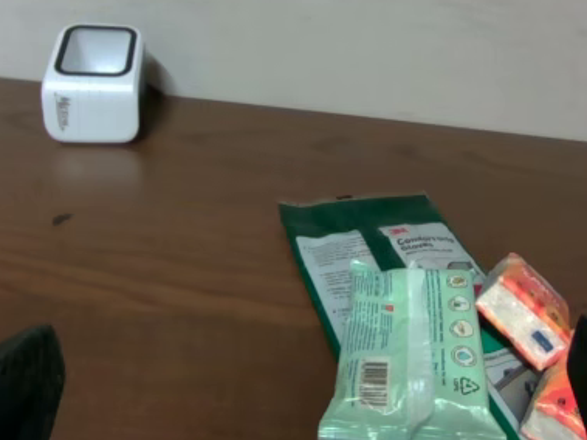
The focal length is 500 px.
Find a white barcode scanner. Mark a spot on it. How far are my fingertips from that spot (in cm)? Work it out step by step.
Where the fingertips would meet: pixel (305, 365), depth ≈ 9.5 cm
White barcode scanner: pixel (92, 79), depth ≈ 47.4 cm
Ahead = object depth - fingertip depth = 47.4 - 9.5 = 37.9 cm
Right of the fingertips ≈ -20.3 cm
Down from the fingertips ≈ -13.0 cm
Straight-line distance = √(ahead² + right² + down²) = √(37.9² + (-20.3)² + (-13.0)²) = 44.9 cm
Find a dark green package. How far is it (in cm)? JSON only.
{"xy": [384, 231], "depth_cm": 39.7}
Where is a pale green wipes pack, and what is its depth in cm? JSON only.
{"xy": [409, 402], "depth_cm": 24.1}
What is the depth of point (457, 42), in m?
0.570
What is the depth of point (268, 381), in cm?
28.2
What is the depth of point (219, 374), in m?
0.284
